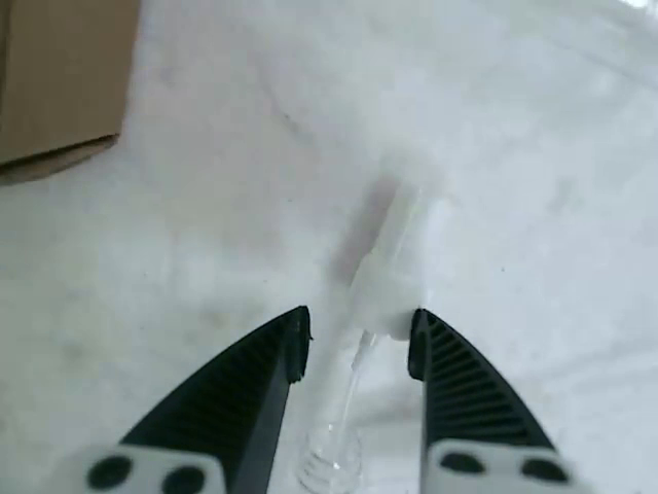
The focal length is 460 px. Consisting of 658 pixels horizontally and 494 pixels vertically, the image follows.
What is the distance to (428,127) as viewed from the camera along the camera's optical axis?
0.411 feet

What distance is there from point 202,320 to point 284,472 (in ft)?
0.216

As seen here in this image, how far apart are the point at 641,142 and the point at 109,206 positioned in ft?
0.489

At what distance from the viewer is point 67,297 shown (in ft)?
0.476

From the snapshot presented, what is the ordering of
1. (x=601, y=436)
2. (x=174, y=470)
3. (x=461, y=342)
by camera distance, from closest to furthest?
(x=174, y=470) < (x=461, y=342) < (x=601, y=436)

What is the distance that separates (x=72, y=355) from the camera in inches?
5.99

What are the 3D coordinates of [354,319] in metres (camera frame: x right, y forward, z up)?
(0.005, 0.145, -0.023)

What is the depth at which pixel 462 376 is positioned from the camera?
101 mm

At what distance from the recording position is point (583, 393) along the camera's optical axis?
0.153 m

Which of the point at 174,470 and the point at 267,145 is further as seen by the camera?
the point at 267,145

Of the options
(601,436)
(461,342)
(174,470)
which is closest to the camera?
(174,470)

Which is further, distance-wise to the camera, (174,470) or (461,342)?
(461,342)

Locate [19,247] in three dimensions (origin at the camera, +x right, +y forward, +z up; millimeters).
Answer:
(-96, 140, 0)

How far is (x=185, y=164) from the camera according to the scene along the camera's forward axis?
0.427 feet

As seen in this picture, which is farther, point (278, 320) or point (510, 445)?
point (278, 320)

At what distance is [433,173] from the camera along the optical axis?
5.10 inches

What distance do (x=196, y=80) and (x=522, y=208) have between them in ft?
0.315

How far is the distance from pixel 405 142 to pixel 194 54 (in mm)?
60

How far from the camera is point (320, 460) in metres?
0.165

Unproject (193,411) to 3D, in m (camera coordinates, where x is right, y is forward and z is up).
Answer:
(-0.028, 0.089, -0.031)

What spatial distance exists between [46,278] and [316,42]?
10.7cm

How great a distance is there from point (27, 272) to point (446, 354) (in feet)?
0.415

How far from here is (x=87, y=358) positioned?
15.3 centimetres
